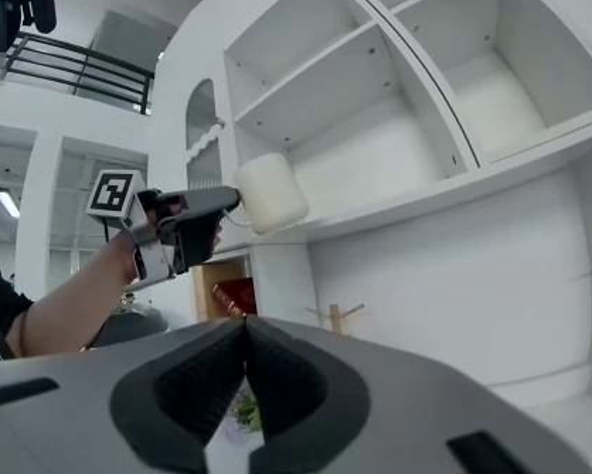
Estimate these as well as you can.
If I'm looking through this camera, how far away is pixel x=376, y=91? Its depth is about 46.7 cm.
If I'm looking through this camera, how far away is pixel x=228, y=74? Its depth is about 50.2 cm.
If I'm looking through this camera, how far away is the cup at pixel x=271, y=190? Its depth is about 27.8 cm.
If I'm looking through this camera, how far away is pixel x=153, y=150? Its depth is about 142.2 cm.
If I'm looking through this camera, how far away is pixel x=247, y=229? Its depth is about 44.1 cm.
